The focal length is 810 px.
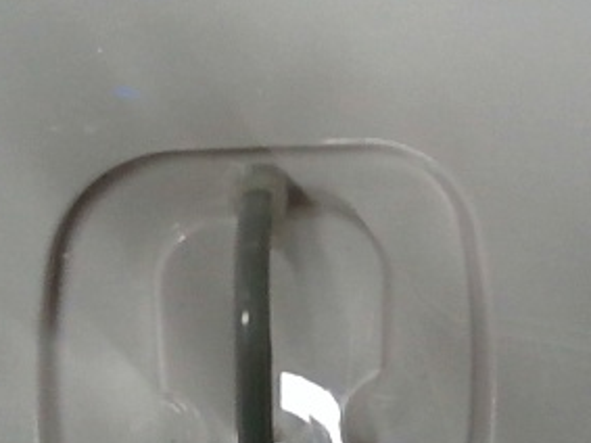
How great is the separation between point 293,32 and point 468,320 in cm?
8.1

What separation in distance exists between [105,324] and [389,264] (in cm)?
6.9

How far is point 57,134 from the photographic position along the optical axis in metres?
0.183

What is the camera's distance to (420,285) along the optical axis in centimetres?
19.5

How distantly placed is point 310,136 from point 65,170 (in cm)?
5.6

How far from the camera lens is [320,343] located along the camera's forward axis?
0.193 metres

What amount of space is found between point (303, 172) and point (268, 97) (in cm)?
2.0

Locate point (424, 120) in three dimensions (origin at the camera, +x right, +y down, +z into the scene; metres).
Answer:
(0.030, -0.023, 0.186)

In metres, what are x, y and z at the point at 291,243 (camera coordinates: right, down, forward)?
(-0.001, 0.005, 0.189)

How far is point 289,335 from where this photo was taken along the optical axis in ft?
0.628

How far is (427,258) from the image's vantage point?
7.63 inches

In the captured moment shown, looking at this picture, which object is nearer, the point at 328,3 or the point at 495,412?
the point at 328,3

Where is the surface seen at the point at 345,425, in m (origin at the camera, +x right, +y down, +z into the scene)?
(0.012, 0.050, 0.197)

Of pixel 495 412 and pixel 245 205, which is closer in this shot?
pixel 245 205

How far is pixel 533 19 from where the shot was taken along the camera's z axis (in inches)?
7.09

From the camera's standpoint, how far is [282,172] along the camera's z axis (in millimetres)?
188

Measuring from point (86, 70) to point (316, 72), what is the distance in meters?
0.051

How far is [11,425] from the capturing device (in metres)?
0.197

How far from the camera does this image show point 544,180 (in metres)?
0.190

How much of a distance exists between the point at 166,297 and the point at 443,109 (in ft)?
0.254
